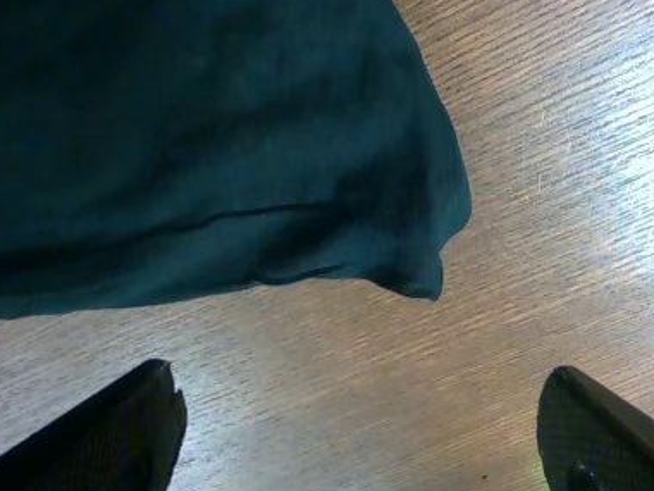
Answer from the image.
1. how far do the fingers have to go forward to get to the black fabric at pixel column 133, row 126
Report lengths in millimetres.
98 millimetres
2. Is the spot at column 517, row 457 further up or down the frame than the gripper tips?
down
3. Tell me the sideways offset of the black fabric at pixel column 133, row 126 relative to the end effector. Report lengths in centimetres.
left: 7.3 centimetres
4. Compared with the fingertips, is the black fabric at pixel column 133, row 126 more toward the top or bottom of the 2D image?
top
